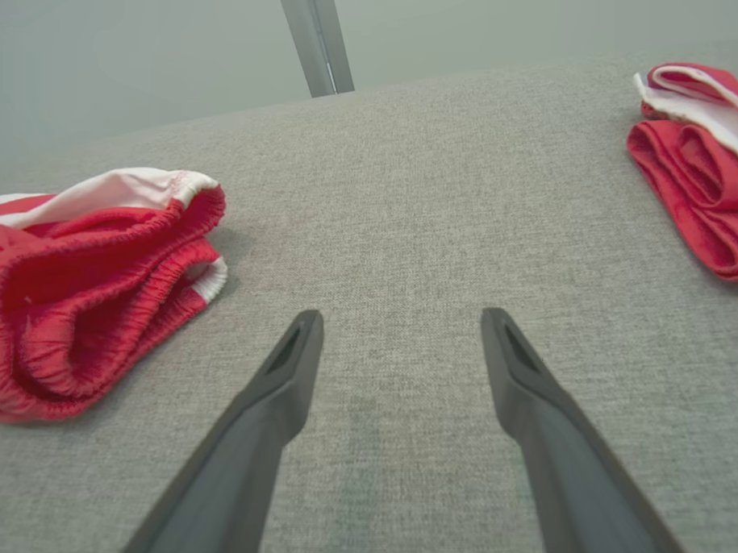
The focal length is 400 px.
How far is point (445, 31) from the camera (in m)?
0.540
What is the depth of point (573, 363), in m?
0.127
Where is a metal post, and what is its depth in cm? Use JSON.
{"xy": [319, 43], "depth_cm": 56.5}
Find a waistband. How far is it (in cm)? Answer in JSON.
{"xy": [72, 322], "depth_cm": 13.1}
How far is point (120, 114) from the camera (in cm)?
64.5
